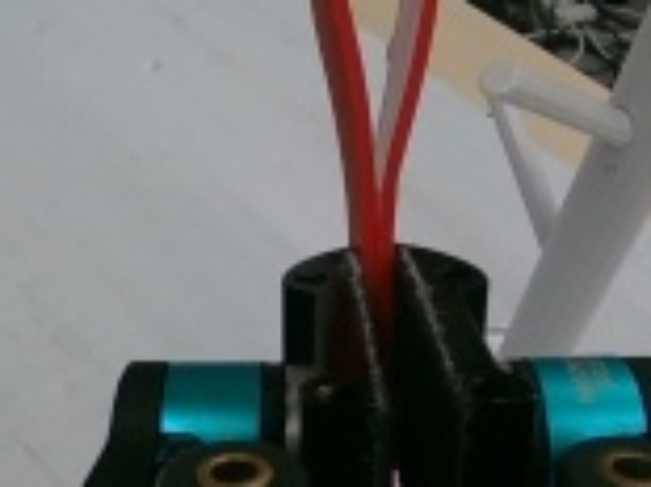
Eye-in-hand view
What's the depth to the spot at (x=308, y=144)? No need to be exact. The estimated depth of the spot at (x=308, y=144) from the camera is 381 mm.
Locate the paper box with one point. I can't find the paper box in this picture.
Find the short side peg and give the pixel. (x=556, y=107)
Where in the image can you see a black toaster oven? I can't tell, because I don't see any black toaster oven.
